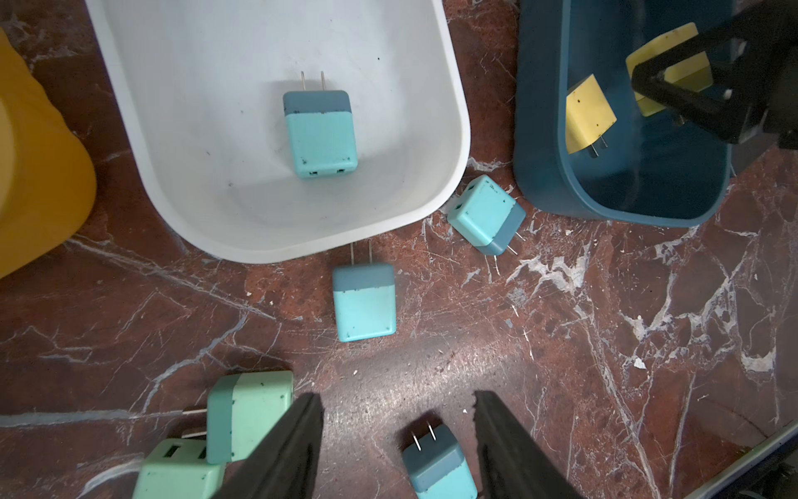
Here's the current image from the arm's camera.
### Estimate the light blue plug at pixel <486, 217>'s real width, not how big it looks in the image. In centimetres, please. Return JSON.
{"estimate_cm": 4.9}

